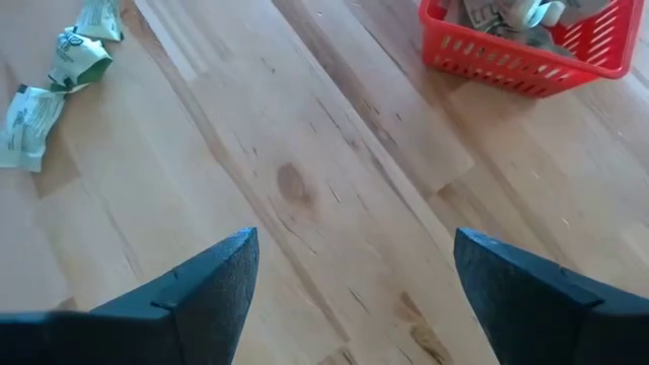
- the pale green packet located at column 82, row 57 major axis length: 39 millimeters
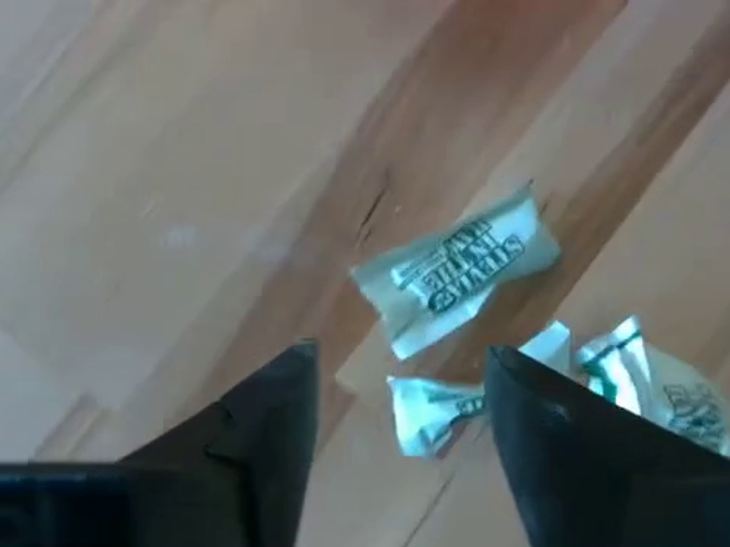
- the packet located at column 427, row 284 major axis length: 59 millimeters
